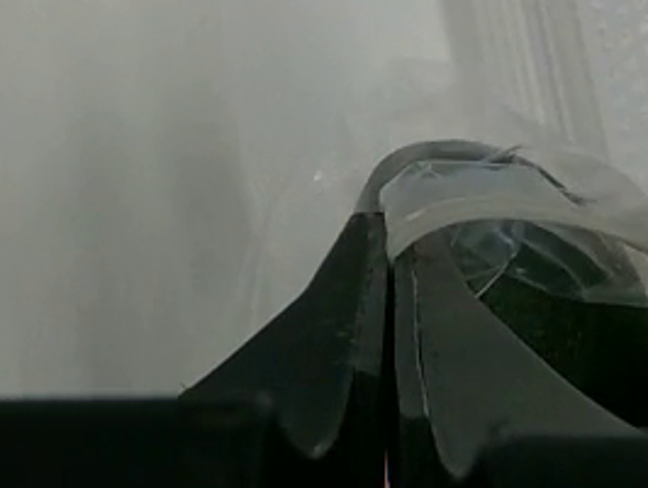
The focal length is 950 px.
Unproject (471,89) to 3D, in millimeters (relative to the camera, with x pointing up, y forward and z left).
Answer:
(59, 358, -56)

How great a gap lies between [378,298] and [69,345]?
0.543ft

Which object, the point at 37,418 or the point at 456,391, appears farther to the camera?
the point at 456,391

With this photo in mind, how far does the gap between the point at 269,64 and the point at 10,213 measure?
0.098m

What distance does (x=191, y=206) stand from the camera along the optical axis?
28.3cm

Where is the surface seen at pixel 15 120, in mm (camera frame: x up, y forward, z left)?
(34, 260, 83)

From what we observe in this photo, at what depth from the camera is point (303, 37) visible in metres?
0.320

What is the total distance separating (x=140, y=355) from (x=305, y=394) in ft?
0.625

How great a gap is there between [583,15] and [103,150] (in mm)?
220

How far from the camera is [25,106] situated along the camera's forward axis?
0.860 ft

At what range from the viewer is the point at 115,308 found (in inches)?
10.41

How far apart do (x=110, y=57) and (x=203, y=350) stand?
0.089 m

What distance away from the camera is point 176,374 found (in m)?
0.270

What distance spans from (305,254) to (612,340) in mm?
156

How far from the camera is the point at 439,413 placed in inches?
3.00

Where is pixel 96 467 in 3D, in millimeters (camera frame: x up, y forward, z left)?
(-8, 35, 8)

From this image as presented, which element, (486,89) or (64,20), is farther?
(486,89)

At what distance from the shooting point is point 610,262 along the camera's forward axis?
14.8cm

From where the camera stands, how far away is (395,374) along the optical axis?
0.299ft

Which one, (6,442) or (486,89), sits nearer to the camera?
(6,442)

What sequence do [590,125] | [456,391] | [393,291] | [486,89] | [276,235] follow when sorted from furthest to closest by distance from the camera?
[590,125], [486,89], [276,235], [393,291], [456,391]

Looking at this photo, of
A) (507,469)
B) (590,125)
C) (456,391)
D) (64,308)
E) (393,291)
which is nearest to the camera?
(507,469)

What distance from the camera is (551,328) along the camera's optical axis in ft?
0.488
